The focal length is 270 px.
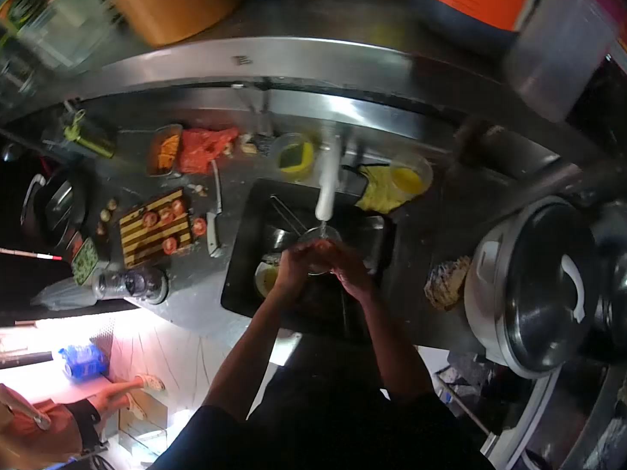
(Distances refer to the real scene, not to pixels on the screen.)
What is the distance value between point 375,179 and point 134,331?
2.102 m

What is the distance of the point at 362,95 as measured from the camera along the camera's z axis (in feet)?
1.821

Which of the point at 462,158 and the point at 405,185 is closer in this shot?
the point at 462,158

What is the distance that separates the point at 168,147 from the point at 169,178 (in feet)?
0.375

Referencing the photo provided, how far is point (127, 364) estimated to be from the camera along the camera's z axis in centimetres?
161.6

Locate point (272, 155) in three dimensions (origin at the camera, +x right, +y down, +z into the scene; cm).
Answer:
(-11.9, -23.8, 75.7)

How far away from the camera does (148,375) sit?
1.539m

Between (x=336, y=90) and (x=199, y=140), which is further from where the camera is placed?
(x=199, y=140)

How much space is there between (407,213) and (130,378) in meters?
2.351

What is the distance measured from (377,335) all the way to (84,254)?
1.034 metres

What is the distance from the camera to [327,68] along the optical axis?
55.2 centimetres

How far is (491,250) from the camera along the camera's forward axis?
1.615 ft

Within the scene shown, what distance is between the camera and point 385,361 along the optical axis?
1.504ft

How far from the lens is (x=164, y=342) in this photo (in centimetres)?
161.8

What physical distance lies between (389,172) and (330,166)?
32.4 cm

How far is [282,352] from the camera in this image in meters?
0.697

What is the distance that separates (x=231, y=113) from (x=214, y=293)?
564 mm

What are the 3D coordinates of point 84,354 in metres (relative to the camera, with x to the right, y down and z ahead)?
(-1.909, 1.043, 1.426)

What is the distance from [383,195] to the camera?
2.416 feet

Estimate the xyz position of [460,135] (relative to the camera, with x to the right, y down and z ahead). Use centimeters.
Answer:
(37.8, -24.9, 56.1)
